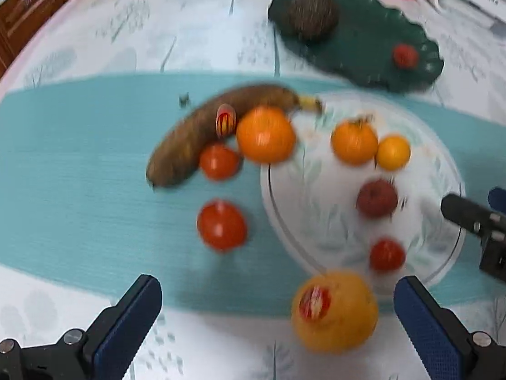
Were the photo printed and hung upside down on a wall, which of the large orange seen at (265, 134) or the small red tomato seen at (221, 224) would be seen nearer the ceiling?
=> The small red tomato
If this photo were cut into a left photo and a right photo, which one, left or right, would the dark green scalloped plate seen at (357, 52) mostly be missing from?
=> Left
